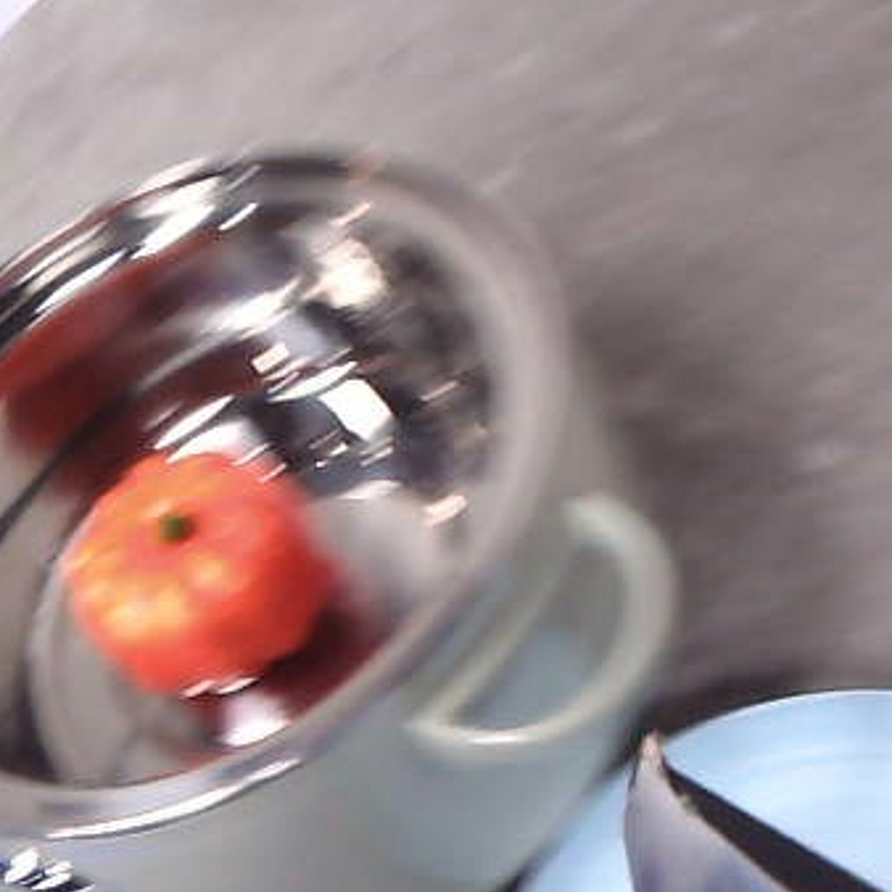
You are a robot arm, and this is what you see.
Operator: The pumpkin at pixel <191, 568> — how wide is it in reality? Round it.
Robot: 3 inches
